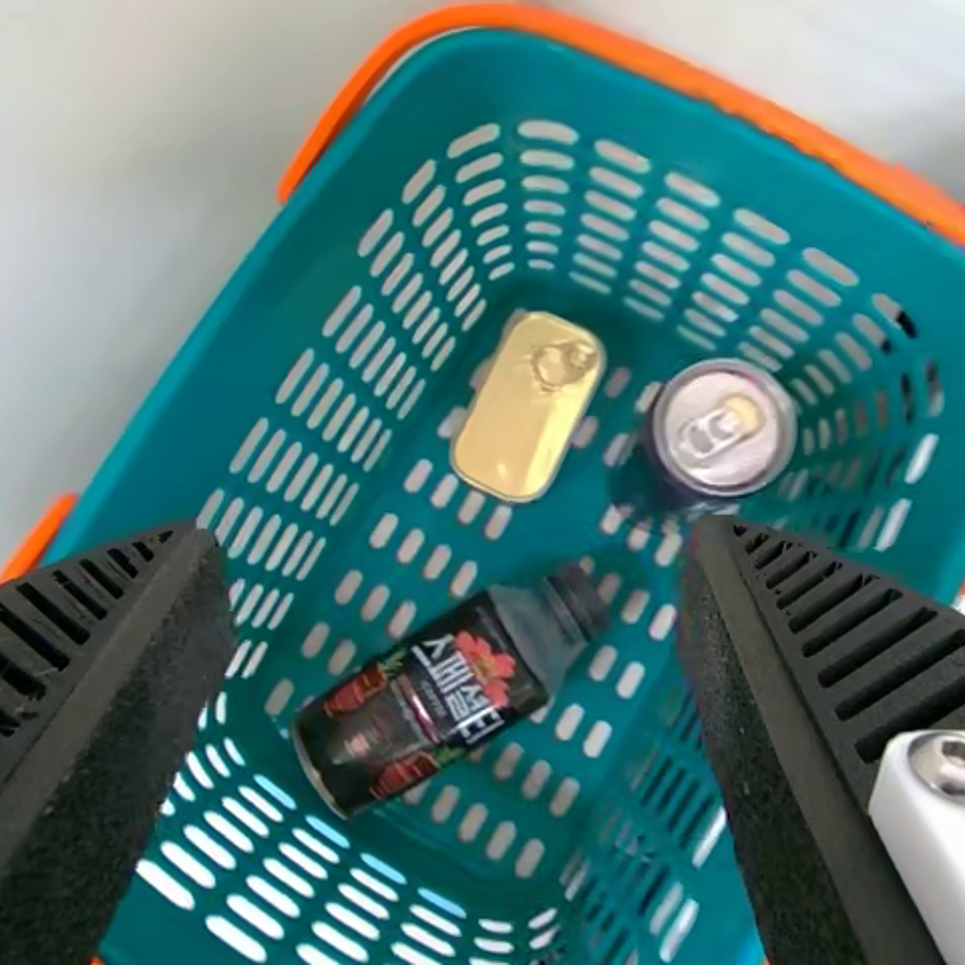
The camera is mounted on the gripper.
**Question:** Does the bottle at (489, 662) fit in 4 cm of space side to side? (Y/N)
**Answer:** N.

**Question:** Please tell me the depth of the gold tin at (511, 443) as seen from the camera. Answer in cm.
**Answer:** Roughly 41 cm.

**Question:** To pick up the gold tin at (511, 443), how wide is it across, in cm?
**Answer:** Roughly 5 cm.

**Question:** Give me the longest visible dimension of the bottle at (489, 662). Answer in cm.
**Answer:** Roughly 16 cm.

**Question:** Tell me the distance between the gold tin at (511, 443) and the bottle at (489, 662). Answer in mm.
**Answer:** Roughly 112 mm.

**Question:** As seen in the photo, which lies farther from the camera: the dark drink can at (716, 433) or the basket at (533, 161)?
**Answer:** The basket.

